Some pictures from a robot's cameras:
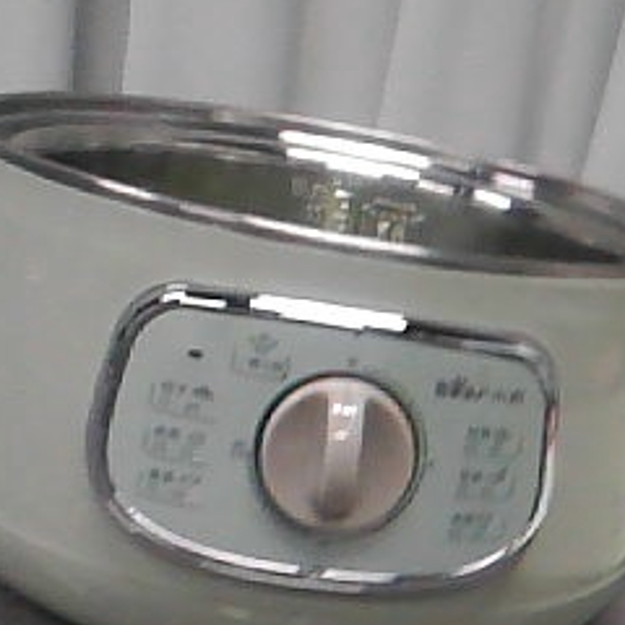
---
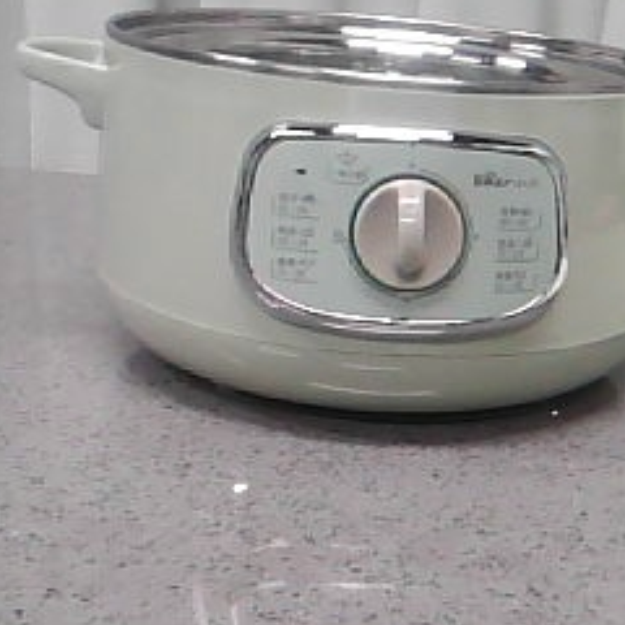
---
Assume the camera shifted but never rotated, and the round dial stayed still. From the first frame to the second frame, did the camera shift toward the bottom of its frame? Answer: yes
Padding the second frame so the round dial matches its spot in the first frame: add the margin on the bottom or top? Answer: top
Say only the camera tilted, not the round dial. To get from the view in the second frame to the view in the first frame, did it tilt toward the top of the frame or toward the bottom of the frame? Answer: toward the top of the frame
